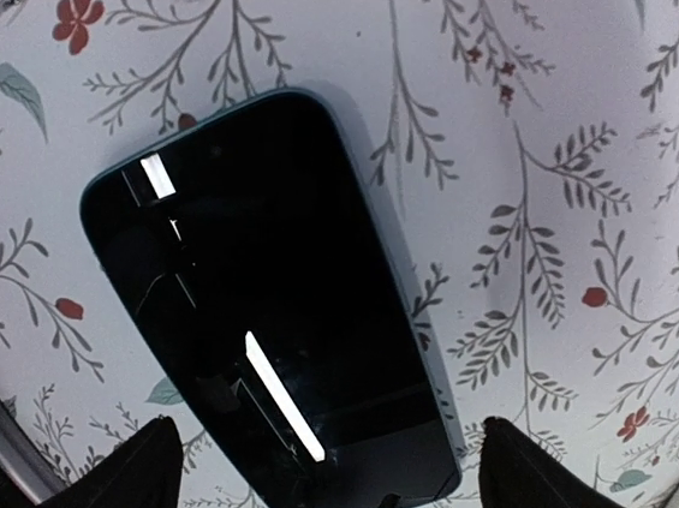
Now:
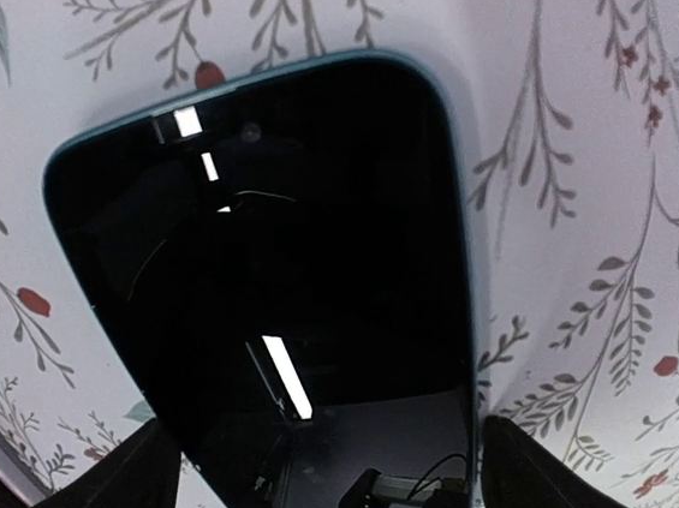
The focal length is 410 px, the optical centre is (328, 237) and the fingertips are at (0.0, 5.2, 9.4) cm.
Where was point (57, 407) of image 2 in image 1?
[88, 406]
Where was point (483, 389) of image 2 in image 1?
[425, 330]
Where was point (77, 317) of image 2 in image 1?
[106, 314]
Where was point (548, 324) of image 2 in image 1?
[463, 267]
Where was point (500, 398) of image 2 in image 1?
[443, 337]
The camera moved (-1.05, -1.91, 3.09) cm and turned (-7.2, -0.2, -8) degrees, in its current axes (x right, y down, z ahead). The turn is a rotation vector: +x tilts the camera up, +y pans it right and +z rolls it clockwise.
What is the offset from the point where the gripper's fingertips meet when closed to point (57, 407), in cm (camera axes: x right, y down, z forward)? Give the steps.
Same point in image 1: (88, 406)
Lens distortion: too large to triangulate
Depth by eye ≈ 9.9 cm
Right of the camera ≈ -8.3 cm
Down from the camera ≈ 5.2 cm
From the fingertips = (right, down, depth) − fingertips = (-8.3, 5.2, 9.9) − (0.0, 5.2, 9.4) = (-8.3, 0.0, 0.5) cm
If I closed now, would that point be between the fingertips? no
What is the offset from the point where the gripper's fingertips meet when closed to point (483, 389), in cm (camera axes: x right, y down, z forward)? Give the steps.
Same point in image 1: (425, 330)
Lens distortion: too large to triangulate
Depth by eye ≈ 8.6 cm
Right of the camera ≈ 3.6 cm
Down from the camera ≈ 3.6 cm
From the fingertips = (right, down, depth) − fingertips = (3.6, 3.6, 8.6) − (0.0, 5.2, 9.4) = (3.6, -1.6, -0.8) cm
If I closed now, would that point be between the fingertips? maybe
